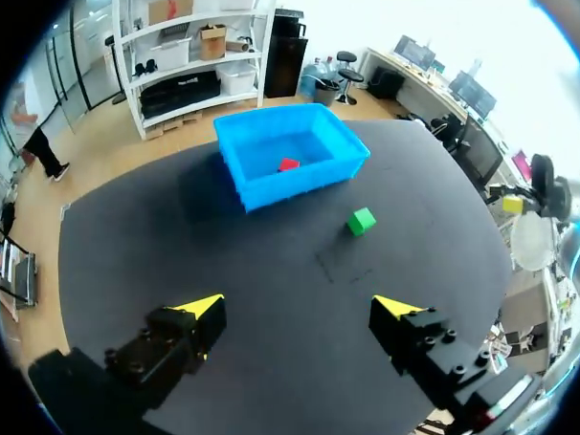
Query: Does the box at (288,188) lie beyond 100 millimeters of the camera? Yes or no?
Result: Yes.
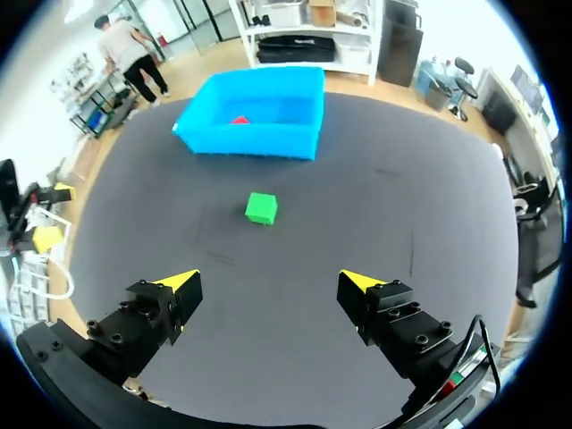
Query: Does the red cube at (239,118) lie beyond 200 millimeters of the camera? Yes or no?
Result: Yes.
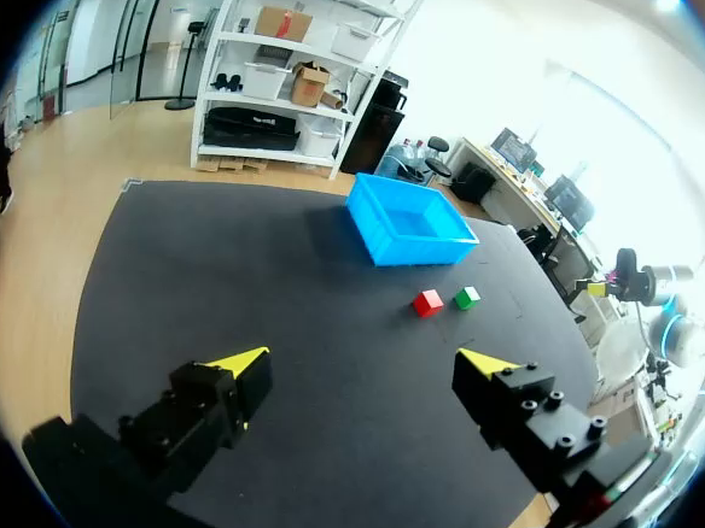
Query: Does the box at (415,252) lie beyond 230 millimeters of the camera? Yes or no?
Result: Yes.
